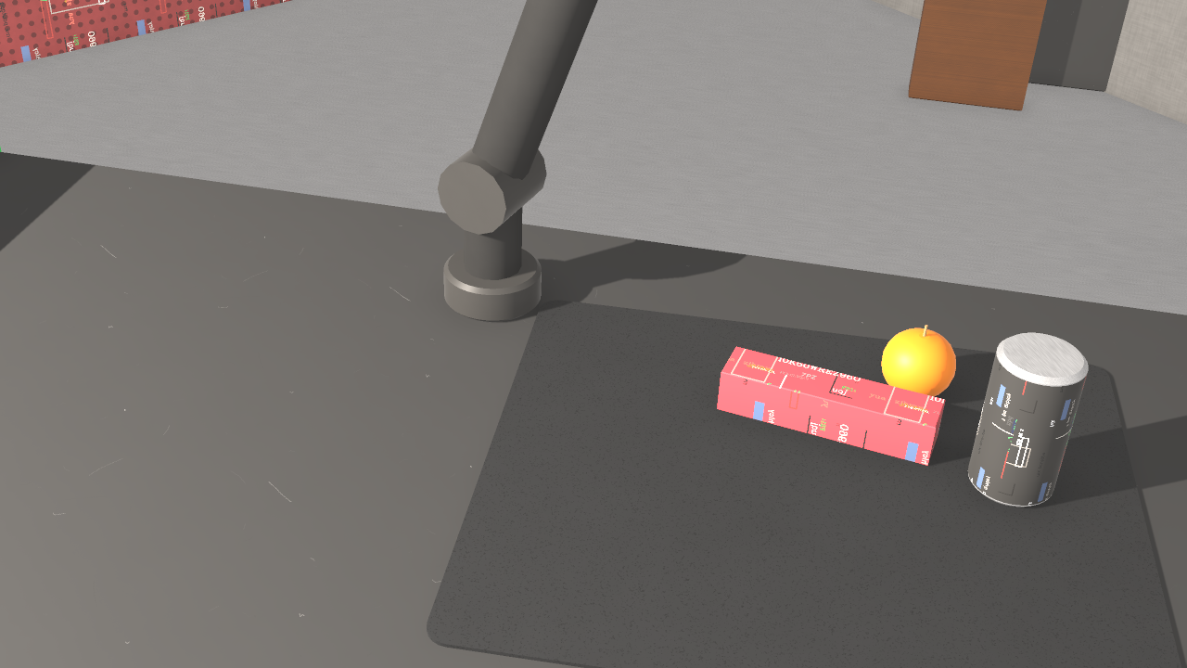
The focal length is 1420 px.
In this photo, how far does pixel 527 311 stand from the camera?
4.211ft

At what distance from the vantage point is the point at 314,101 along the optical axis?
11.567 ft

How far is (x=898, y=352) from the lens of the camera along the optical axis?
1175 millimetres

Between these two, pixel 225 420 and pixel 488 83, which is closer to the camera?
pixel 225 420

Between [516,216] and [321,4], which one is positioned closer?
[516,216]

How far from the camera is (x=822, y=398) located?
3.709 ft

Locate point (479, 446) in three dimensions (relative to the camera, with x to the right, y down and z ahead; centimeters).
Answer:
(-9.0, 9.0, 112.7)

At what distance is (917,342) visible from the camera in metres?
1.172

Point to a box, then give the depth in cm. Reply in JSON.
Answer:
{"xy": [831, 404], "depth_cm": 113.0}

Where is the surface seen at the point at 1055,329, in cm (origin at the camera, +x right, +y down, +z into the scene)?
(42.5, -0.4, 130.4)

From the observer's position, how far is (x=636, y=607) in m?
0.982

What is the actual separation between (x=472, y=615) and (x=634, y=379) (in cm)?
30.6

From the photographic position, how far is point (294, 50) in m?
3.785

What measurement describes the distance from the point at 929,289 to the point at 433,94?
2418 mm

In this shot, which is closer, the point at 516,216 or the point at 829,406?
the point at 829,406

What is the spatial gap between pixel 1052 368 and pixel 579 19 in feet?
1.462

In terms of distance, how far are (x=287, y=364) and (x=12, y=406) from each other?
22.1 centimetres

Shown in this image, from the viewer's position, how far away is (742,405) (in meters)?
1.164
